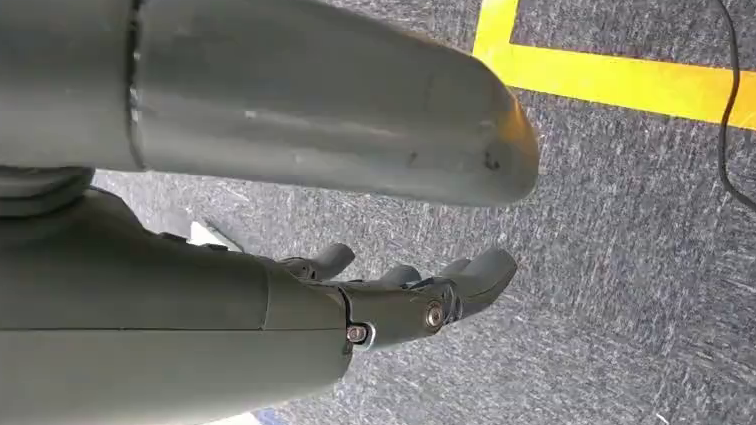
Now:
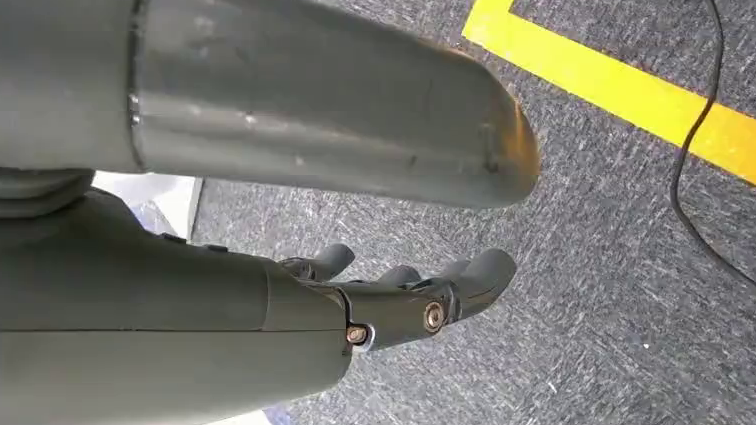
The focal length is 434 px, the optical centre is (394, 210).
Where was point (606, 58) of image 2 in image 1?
[620, 59]
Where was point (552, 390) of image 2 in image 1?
[663, 422]
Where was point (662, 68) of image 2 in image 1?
[681, 54]
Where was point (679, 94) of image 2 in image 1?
[707, 73]
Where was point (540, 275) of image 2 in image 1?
[612, 294]
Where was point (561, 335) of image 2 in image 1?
[655, 355]
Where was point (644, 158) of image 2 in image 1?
[690, 145]
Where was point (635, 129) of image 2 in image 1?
[671, 119]
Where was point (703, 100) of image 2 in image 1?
[731, 73]
